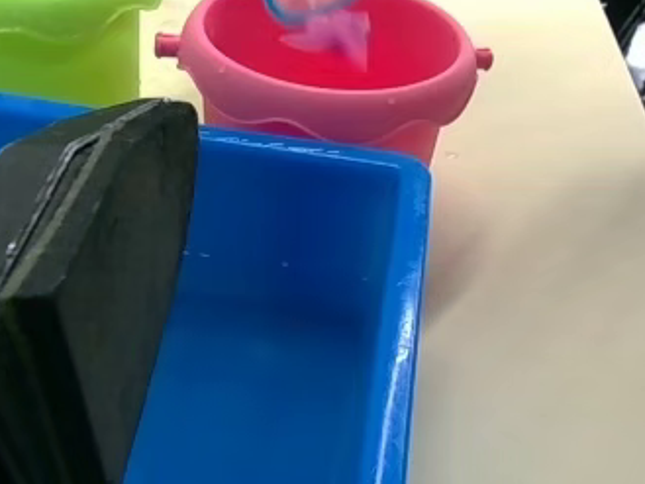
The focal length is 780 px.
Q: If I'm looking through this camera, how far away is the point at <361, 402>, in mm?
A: Its depth is about 259 mm.
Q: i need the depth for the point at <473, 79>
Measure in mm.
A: 288 mm from the camera.
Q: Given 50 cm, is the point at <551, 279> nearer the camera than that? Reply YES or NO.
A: YES
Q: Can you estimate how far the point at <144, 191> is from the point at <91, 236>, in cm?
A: My estimate is 1.4 cm.
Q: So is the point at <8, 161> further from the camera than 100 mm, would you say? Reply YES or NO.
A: NO
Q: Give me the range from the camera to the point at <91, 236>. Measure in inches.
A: Around 2.6 in.
